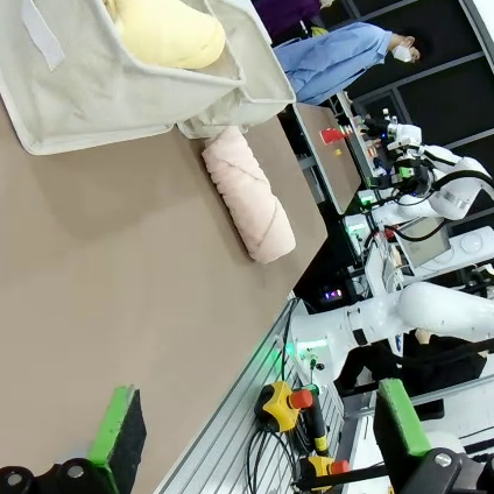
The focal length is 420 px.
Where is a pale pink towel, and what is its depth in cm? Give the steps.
Pixel: (260, 218)
Edges: (218, 135), (279, 256)
Span in the image = sqrt((279 - 218)^2 + (256 - 135)^2) = 136 px
True span: about 20.7 cm
Distance = focal length * true span / span in the image = 420 * 20.7 / 136 = 63.9 cm
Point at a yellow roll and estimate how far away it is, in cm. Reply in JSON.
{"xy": [162, 30], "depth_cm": 38.7}
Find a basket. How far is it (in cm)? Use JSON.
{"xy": [76, 92], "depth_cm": 30.5}
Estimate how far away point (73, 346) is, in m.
0.326
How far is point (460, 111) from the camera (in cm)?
368.9
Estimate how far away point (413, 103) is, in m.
3.856
